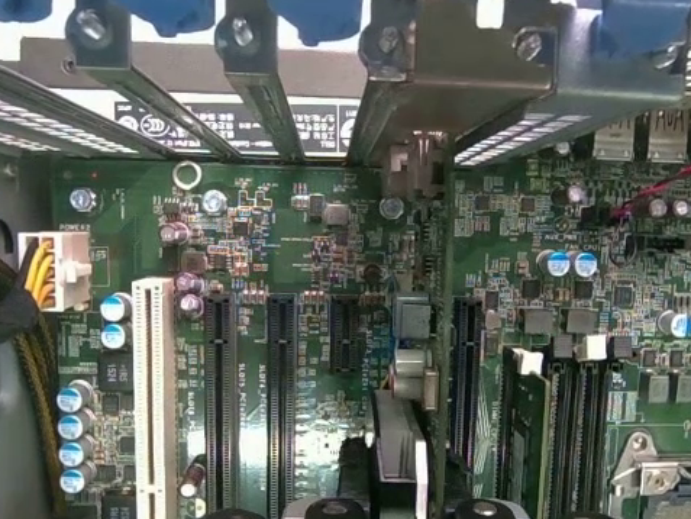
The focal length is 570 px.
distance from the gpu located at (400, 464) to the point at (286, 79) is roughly 0.128 m
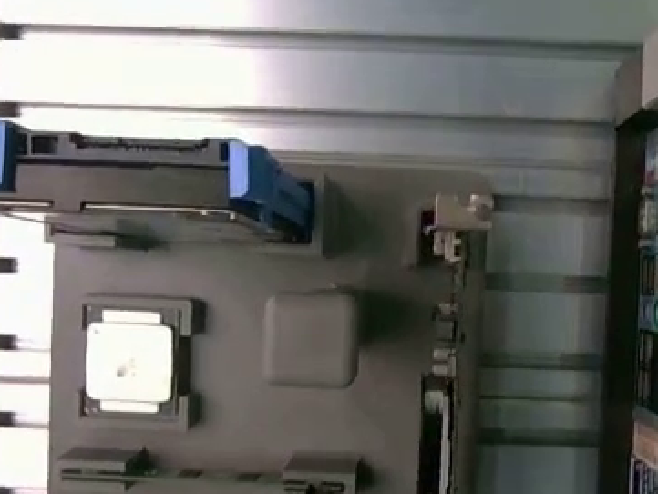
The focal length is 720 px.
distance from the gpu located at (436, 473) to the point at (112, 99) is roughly 0.252 m
